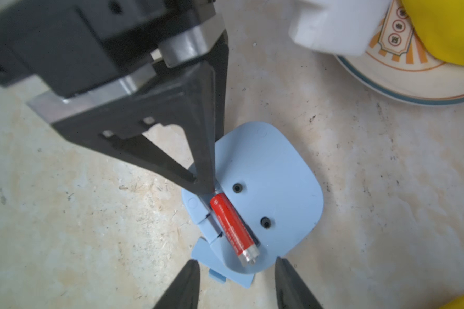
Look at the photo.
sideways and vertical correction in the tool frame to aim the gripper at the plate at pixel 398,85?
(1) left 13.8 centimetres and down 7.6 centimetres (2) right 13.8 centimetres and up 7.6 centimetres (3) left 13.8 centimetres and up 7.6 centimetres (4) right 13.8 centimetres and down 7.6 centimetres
2
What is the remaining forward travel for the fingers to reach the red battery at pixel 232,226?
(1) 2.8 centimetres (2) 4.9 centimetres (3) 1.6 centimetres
1
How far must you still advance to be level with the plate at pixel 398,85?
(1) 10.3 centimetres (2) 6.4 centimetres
1
